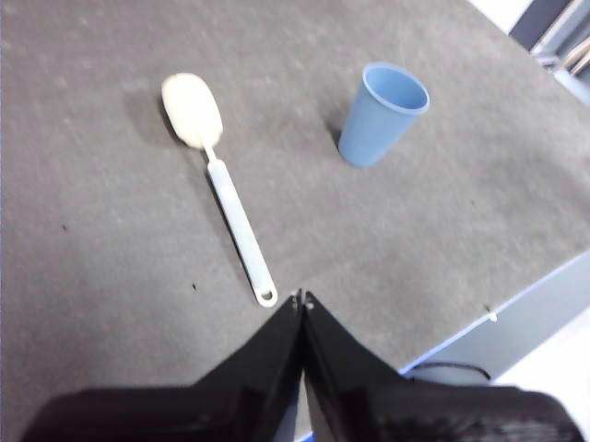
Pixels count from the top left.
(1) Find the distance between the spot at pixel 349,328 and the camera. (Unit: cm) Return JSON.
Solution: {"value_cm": 39.8}
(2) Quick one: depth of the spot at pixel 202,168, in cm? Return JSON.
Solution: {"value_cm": 45.4}
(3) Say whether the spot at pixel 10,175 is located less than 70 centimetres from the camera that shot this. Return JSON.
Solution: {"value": true}
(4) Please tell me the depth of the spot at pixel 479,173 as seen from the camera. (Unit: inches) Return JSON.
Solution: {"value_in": 24.0}
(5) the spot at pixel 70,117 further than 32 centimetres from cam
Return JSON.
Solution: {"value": true}
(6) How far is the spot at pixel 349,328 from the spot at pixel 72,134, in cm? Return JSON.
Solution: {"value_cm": 33.5}
